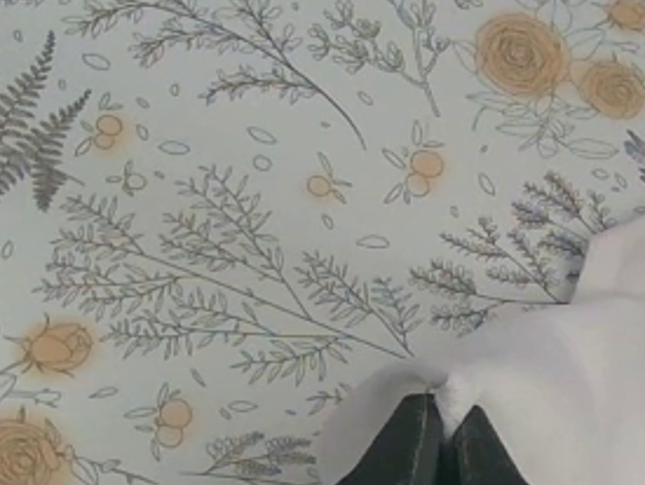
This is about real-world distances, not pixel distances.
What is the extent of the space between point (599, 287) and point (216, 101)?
6.27 inches

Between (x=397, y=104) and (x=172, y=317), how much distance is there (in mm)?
119

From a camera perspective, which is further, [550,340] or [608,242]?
[608,242]

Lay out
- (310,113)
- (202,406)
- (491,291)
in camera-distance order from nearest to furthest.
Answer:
(202,406), (491,291), (310,113)

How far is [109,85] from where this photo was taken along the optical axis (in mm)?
357

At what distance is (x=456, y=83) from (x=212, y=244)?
0.12 metres

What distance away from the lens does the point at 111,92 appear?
13.99 inches

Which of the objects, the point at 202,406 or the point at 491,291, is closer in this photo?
the point at 202,406

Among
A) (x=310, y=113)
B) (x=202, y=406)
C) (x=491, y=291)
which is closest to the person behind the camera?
(x=202, y=406)

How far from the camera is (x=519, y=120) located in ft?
1.19

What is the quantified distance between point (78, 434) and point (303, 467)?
0.07 meters

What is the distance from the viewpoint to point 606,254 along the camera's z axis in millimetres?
342

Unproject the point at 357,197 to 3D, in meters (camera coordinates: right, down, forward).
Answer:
(0.014, -0.016, 0.346)

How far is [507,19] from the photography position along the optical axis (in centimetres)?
38.0

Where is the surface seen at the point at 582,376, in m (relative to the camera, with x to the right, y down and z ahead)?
(0.092, 0.047, 0.315)

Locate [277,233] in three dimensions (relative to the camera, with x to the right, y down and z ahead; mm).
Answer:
(-15, -3, 339)

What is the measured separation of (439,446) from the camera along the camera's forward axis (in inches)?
4.76

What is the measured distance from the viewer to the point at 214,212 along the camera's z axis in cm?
34.1

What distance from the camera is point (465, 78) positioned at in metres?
0.37

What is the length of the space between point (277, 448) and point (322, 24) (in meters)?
0.17

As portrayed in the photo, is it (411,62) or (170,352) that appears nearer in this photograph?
(170,352)

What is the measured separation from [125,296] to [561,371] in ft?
0.50

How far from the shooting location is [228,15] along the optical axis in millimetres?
371
